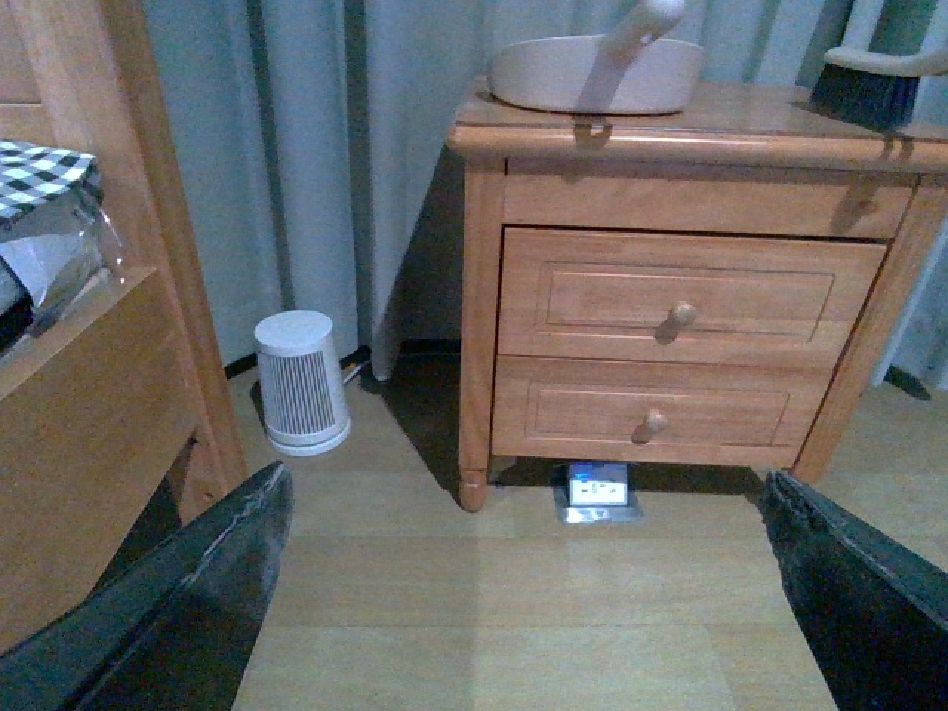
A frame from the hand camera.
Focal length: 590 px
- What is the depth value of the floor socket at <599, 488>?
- 0.788 metres
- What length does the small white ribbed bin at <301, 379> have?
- 0.220 metres
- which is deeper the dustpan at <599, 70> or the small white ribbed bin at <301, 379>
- The small white ribbed bin
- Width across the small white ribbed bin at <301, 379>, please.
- 0.116 metres
